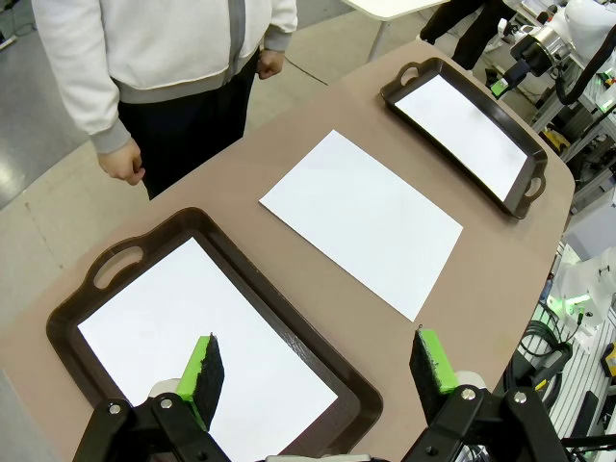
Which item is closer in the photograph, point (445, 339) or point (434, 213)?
point (445, 339)

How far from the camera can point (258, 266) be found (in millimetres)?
487

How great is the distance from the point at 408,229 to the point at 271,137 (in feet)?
0.922

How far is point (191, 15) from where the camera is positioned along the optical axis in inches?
17.40

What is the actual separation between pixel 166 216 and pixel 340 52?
2.093 m

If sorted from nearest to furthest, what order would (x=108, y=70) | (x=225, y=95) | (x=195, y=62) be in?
(x=108, y=70) < (x=195, y=62) < (x=225, y=95)

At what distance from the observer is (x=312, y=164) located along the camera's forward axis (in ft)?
1.895

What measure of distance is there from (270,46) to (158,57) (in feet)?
1.077

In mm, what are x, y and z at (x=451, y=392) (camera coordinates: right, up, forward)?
(48, -52, 101)

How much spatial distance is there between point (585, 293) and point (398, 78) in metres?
0.698

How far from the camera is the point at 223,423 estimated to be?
1.261 feet

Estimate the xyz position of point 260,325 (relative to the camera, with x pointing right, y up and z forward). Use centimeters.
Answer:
(-6.2, -11.9, 44.8)

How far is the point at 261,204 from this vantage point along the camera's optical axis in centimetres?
52.8

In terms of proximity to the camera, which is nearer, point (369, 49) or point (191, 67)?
point (191, 67)

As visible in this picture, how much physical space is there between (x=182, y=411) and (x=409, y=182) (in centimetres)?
57.7

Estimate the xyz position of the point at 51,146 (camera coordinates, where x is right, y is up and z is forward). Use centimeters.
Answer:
(-136.5, 47.5, 146.0)

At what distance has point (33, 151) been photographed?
142.4 cm

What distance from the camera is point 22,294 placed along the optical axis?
1.154 meters

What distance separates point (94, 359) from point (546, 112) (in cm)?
229.7

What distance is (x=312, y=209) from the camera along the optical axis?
21.28 inches

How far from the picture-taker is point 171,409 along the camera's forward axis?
0.307ft

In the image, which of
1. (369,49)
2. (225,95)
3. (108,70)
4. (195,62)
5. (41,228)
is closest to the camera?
(108,70)

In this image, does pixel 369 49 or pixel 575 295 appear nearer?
pixel 575 295
